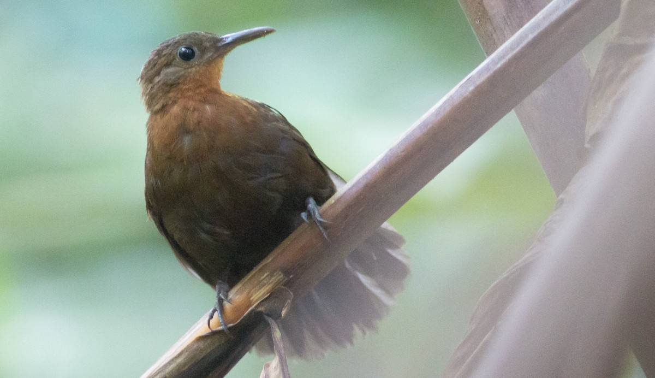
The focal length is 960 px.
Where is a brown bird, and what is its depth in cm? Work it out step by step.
Location: (249, 193)
Edge pixels: (149, 59), (353, 334)
Size in the image = sqrt((353 - 149)**2 + (334 - 59)**2) = 342 px
Physical size ~ 14.5 cm
Depth = focal length * physical size / size in the image = 960 * 14.5 / 342 = 40.7 cm
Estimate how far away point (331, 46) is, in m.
0.557
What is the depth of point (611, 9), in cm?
32.1
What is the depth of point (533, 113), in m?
0.368
